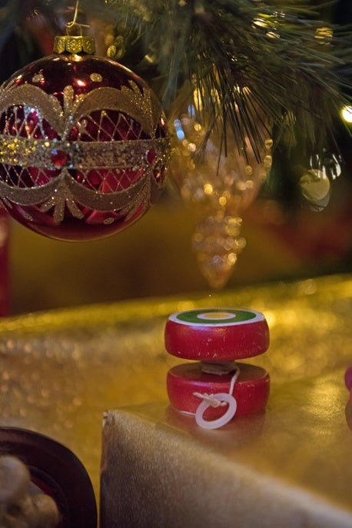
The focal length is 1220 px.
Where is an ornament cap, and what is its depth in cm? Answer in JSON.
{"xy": [74, 44], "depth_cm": 57.9}
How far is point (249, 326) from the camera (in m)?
0.635
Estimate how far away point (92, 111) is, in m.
0.552
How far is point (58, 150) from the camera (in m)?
0.549
